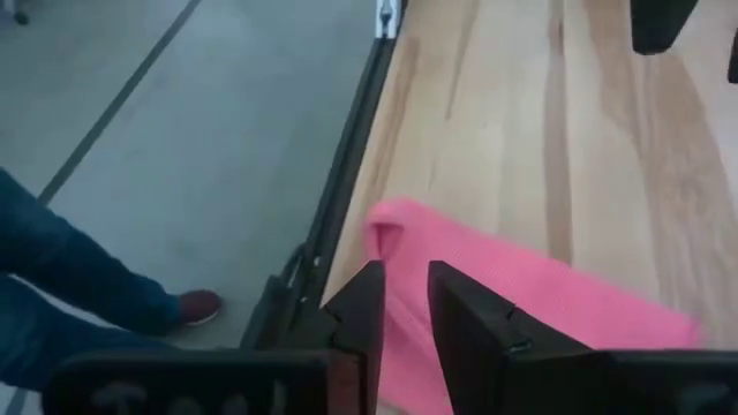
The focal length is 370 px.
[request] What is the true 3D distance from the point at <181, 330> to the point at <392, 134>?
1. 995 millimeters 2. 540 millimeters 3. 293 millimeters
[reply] 1.
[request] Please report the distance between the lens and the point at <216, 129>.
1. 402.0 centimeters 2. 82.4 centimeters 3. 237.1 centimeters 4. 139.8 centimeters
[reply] 4.
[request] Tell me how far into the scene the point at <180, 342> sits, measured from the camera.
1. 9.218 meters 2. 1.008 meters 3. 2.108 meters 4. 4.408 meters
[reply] 2.
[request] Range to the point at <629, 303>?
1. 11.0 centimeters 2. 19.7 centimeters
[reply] 2.
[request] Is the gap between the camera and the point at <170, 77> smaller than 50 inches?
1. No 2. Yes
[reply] 1.
